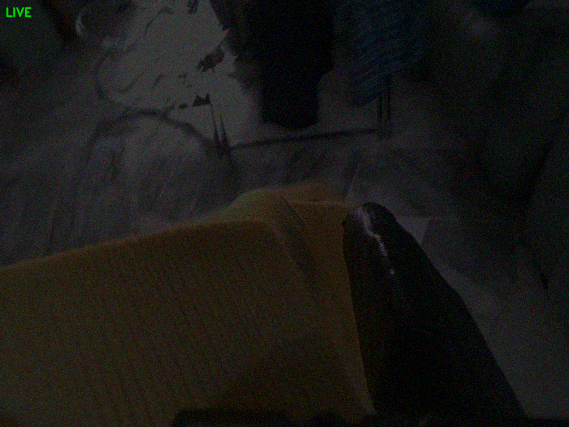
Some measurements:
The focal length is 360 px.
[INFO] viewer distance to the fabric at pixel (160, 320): 66 mm
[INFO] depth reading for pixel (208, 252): 72 mm
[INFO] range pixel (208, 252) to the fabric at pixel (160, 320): 16 mm
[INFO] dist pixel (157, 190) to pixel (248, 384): 1230 mm
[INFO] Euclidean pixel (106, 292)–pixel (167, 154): 1350 mm
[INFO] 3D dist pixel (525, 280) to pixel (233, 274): 1014 mm
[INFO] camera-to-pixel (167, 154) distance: 1333 mm
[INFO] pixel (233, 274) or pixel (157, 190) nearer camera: Pixel (233, 274)
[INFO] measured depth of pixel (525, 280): 876 mm
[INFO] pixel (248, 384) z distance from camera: 67 mm
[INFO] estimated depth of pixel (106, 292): 67 mm
